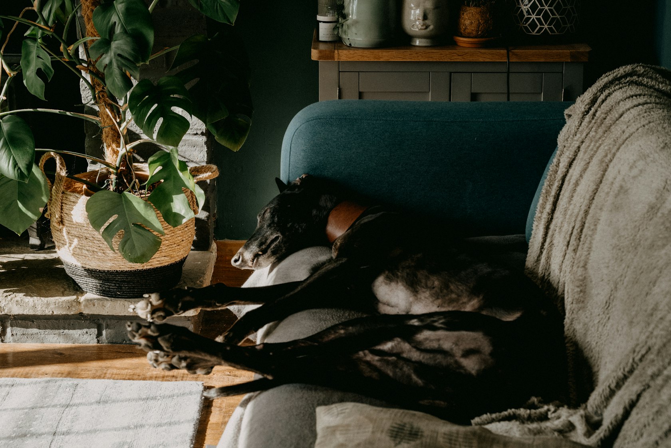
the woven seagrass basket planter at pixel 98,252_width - 0.4 meters
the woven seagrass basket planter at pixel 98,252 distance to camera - 2.7 meters
